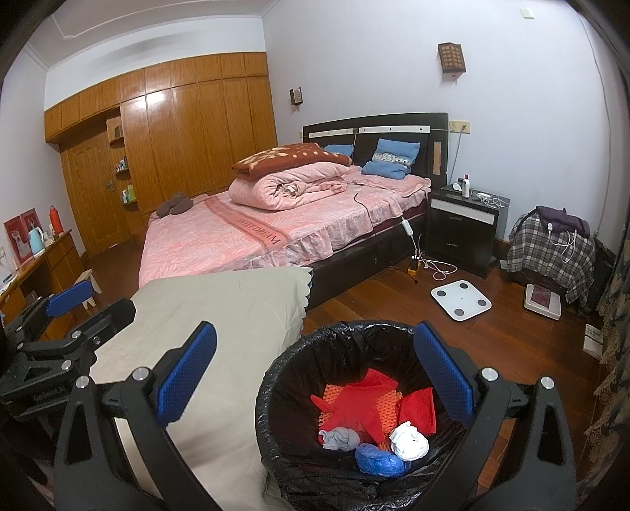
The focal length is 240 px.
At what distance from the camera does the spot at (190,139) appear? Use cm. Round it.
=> 270 centimeters
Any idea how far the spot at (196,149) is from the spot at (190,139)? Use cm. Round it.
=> 18 centimeters
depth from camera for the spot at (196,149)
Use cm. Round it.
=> 280 centimeters
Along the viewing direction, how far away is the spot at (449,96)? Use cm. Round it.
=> 125 centimeters
